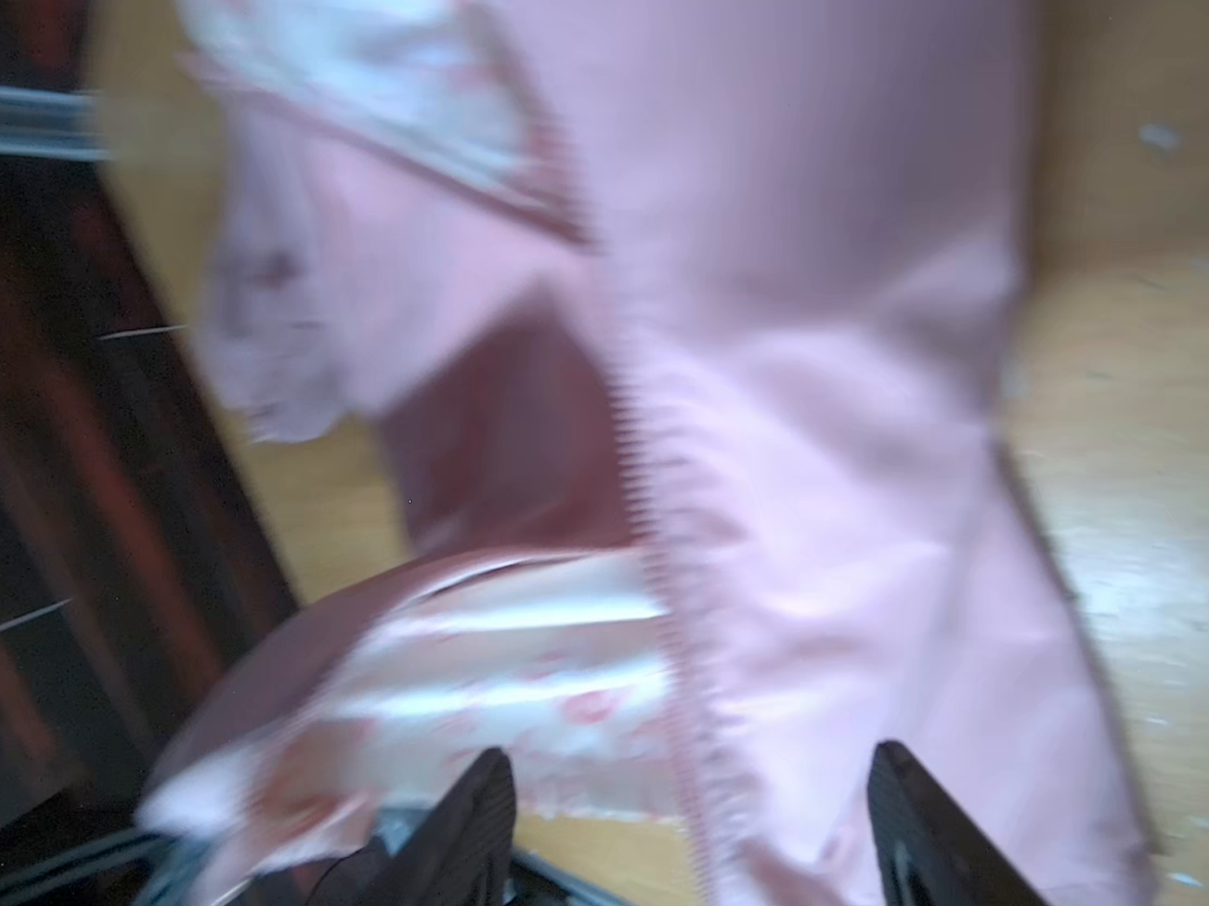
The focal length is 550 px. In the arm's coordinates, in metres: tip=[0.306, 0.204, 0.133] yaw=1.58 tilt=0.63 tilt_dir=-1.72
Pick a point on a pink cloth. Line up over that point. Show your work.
Pink cloth: at (731, 385)
Going straight down, the gripper lands at: (841, 566)
Offset right in the picture ≈ -0.030 m
Offset up in the picture ≈ 0.047 m
Picture right, in the arm's axes = (cos(yaw), sin(yaw)) = (cos(1.58), sin(1.58)) = (-0.009, 1.000)
Picture up, in the arm's axes = (-sin(yaw), cos(yaw)) = (-1.000, -0.009)
Move = offset right × picture right + offset up × picture up = -0.030 × (-0.009, 1.000) + 0.047 × (-1.000, -0.009) = (-0.047, -0.030) m
New position = tip + move = (0.306, 0.204) + (-0.047, -0.030) = (0.259, 0.174) m
Length of the move = √((-0.047)² + (-0.030)²) = 0.056 m
Lined up already (within 0.02 m)? 0.056 ≥ 0.02, so no
